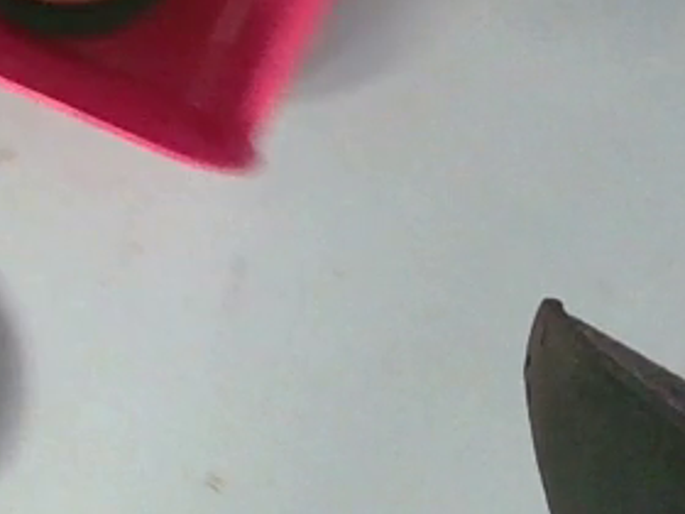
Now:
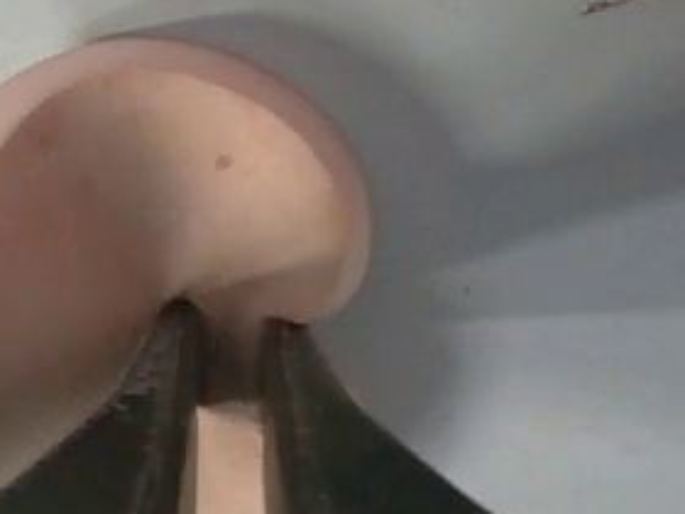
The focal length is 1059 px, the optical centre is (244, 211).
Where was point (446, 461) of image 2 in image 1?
[14, 443]
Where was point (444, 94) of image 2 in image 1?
out of view
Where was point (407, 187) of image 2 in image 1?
out of view
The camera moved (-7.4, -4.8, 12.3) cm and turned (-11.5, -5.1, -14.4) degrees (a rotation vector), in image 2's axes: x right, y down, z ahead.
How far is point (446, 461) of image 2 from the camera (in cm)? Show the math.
Same point in image 1: (14, 443)
Lens distortion: small
With the camera's turn undone = (14, 443) rotated by (11.5, 5.1, 14.4) degrees = (91, 177)
Shift in x = 91 - 446 = -355 px
Pixels from centre = 91 - 244 = -153 px
Depth = (focal length * move right - pixels from centre * move ahead) / shift = (1059 * (-7.4) - (-153) * 12.3) / (-355) = (-7836.6 - (-1881.9)) / (-355) = -5954.7 / (-355) = 16.8 cm
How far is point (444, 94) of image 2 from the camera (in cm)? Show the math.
Same point in image 1: out of view, so can't triangulate
Depth: about 13.7 cm
